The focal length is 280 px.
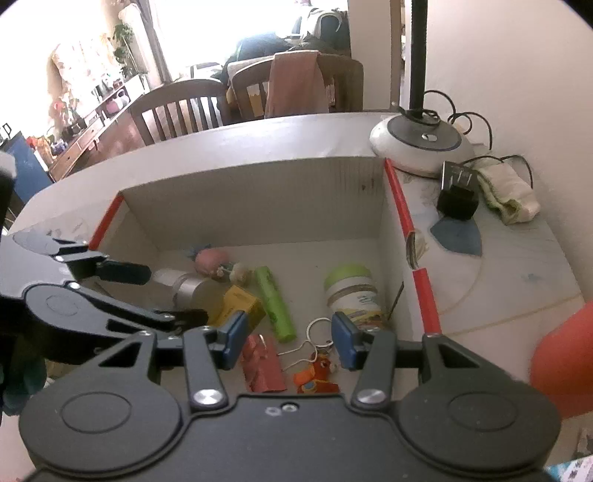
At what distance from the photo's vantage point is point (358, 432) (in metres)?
0.045

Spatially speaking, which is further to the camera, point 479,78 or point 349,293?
point 479,78

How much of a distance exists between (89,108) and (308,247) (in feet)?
12.453

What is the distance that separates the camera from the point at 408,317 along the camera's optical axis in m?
0.160

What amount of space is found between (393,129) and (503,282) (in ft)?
0.918

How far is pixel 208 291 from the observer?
22.3 centimetres

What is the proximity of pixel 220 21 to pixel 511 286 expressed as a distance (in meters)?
4.890

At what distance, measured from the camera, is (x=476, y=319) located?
220mm

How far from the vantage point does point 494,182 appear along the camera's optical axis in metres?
0.302

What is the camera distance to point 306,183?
24.3 centimetres

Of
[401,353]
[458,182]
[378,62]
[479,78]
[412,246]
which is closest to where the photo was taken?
[401,353]

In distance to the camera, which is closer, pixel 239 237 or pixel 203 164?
pixel 239 237

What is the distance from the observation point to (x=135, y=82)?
3.152 m

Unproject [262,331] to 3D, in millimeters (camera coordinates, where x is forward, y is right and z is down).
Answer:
(243, -27, 72)

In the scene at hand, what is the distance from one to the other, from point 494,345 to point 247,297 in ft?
0.787

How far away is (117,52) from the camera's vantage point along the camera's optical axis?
2.710 metres

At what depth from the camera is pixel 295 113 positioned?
87.4 centimetres

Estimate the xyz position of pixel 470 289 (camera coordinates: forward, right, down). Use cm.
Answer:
(24.0, 18.5, 3.7)

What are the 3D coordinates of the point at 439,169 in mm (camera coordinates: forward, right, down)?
(332, 206, -115)

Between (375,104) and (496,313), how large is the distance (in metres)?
2.050

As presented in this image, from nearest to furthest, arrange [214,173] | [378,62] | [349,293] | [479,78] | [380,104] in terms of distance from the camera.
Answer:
1. [349,293]
2. [214,173]
3. [479,78]
4. [378,62]
5. [380,104]

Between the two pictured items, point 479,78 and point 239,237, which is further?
point 479,78

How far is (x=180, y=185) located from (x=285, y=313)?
6.19 inches
